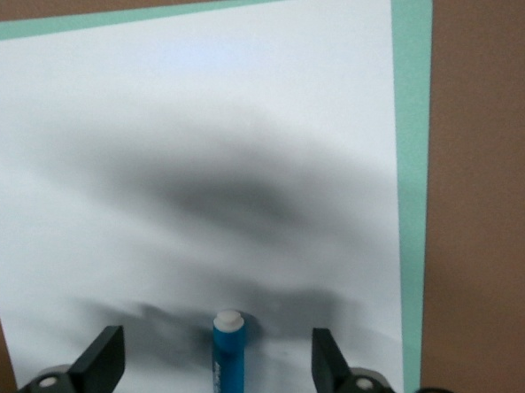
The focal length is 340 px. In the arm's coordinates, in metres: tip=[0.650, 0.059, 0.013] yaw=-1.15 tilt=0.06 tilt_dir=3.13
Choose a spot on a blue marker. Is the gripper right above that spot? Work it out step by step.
Blue marker: at (227, 372)
Where the gripper would land: (221, 335)
Offset right in the image ≈ 0.002 m
Offset up in the image ≈ -0.021 m
Image right, in the arm's axes = (cos(yaw), sin(yaw)) = (cos(-1.15), sin(-1.15)) = (0.408, -0.913)
Image up, in the arm's axes = (-sin(yaw), cos(yaw)) = (0.913, 0.408)
Move = offset right * image right + offset up * image up = 0.002 * (0.408, -0.913) + (-0.021) * (0.913, 0.408) = (-0.018, -0.010) m
New position = tip + move = (0.650, 0.059) + (-0.018, -0.010) = (0.632, 0.049) m
Length of the move = sqrt((-0.018)^2 + (-0.010)^2) = 0.021 m
Lined up (within 0.02 m)? 0.021 >= 0.02, so no
